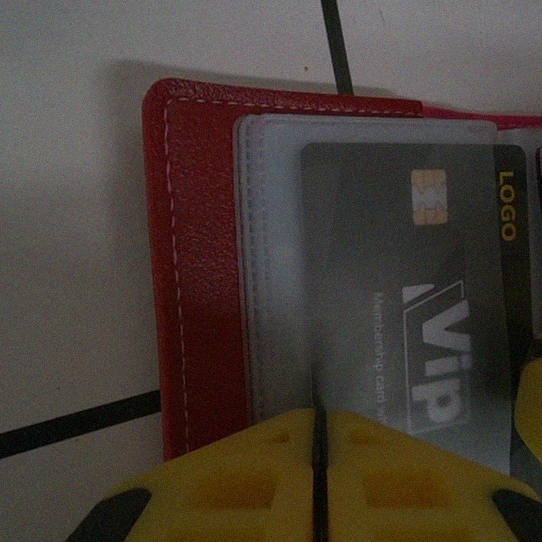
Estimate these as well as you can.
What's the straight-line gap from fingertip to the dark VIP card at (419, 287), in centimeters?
About 3.4cm
